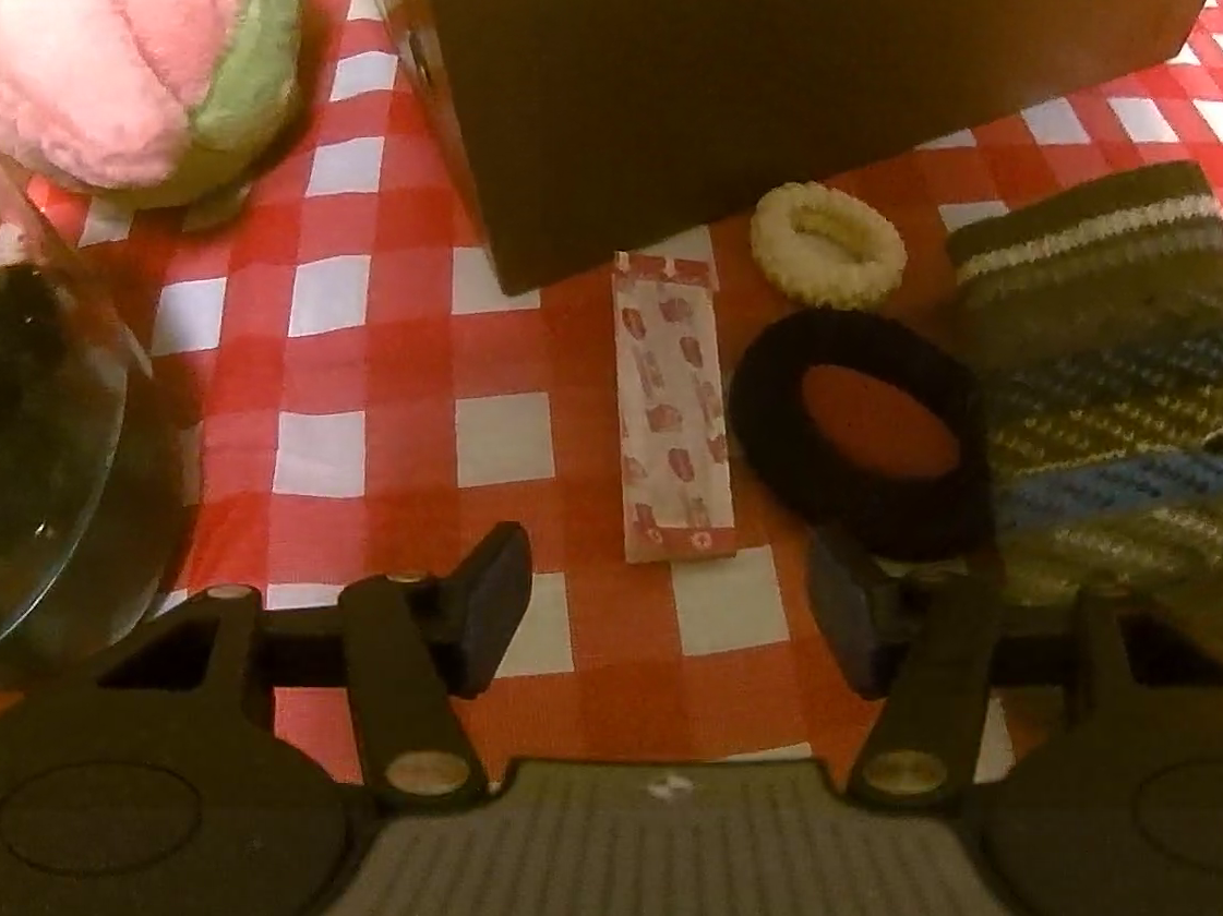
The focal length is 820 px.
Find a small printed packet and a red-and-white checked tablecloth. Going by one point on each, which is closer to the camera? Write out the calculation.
Small printed packet: at (673, 413), depth ~ 22.2 cm
Red-and-white checked tablecloth: at (386, 292), depth ~ 25.1 cm
Comparison: 22.2 < 25.1
Answer: small printed packet
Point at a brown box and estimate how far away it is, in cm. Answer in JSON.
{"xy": [802, 53], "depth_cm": 21.9}
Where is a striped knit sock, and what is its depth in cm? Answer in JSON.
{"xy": [1141, 389], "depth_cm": 18.5}
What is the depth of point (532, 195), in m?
0.218
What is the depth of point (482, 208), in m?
0.213
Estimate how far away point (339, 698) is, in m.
0.185
